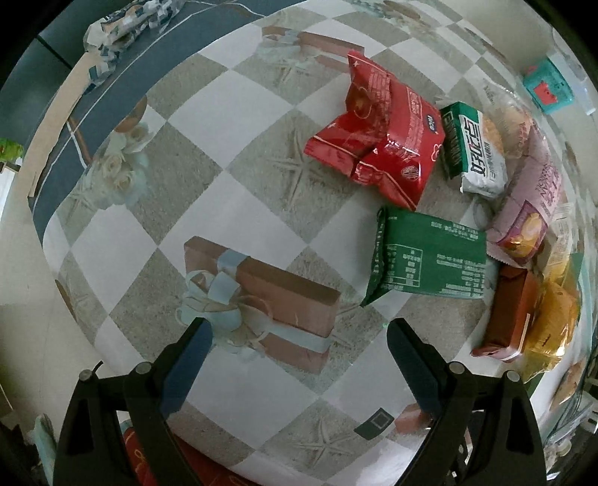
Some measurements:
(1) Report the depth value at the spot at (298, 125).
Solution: 12.5 cm
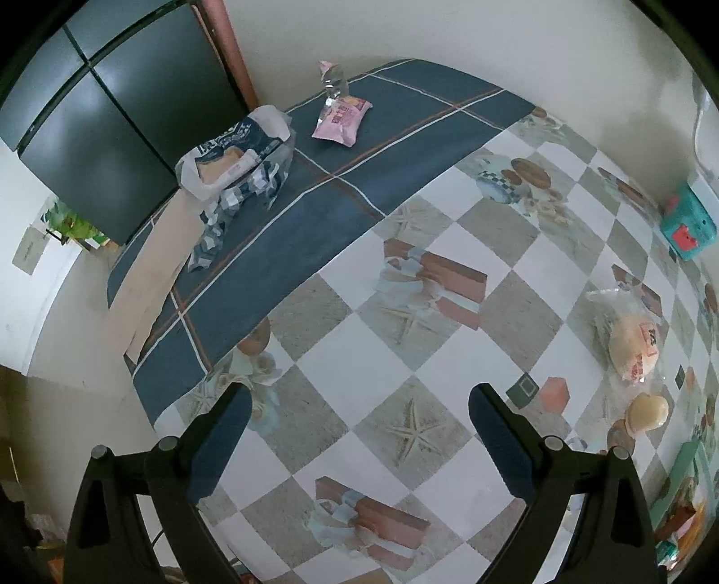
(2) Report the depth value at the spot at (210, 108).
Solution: 80.6 cm
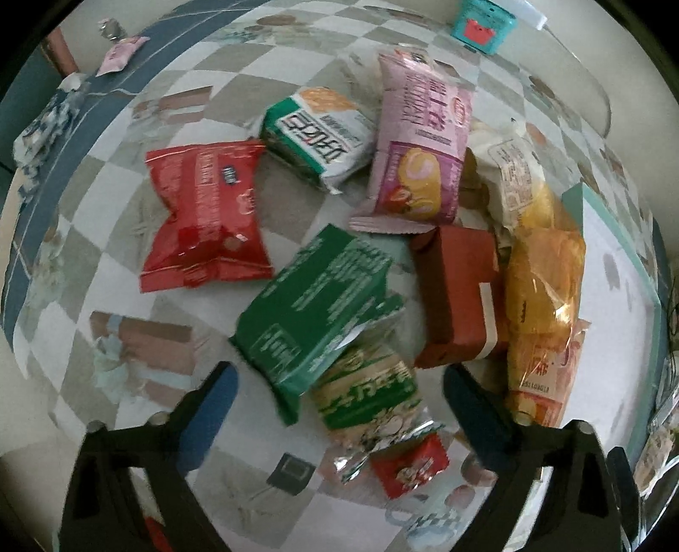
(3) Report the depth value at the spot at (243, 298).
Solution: 13.2 cm
